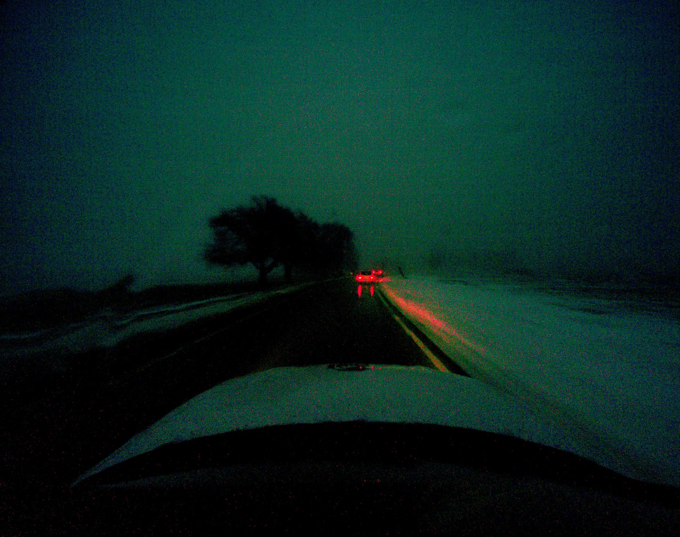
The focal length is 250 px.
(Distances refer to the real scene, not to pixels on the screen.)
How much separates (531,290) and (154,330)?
778 inches

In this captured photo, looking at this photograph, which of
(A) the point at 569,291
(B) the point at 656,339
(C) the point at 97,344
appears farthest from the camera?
(A) the point at 569,291

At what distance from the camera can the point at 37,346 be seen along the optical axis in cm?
555

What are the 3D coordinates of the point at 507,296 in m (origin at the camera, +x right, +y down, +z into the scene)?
(8.81, 1.58, 13.76)

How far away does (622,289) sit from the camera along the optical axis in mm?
15596

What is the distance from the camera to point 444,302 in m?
11.1

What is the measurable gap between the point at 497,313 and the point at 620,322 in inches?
120

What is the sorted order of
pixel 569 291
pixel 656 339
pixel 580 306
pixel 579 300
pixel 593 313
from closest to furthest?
1. pixel 656 339
2. pixel 593 313
3. pixel 580 306
4. pixel 579 300
5. pixel 569 291

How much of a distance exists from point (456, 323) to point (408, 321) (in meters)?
1.27

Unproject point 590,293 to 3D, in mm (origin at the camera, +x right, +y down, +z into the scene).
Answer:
(13911, 1464, 14391)

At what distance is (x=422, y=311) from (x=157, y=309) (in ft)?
40.0

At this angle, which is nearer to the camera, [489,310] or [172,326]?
[172,326]

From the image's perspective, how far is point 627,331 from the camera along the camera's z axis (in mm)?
6297

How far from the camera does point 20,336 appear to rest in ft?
23.0

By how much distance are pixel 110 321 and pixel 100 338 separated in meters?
4.03

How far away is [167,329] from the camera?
6.58 m

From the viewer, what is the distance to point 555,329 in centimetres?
645

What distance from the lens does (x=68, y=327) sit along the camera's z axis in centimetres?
830

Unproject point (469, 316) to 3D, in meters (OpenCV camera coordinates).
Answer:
(3.84, 1.52, 7.84)

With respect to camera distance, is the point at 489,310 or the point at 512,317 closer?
the point at 512,317

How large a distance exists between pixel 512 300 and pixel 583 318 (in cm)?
465

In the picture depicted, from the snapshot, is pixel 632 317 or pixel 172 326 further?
pixel 632 317

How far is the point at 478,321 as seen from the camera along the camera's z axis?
7.16 m
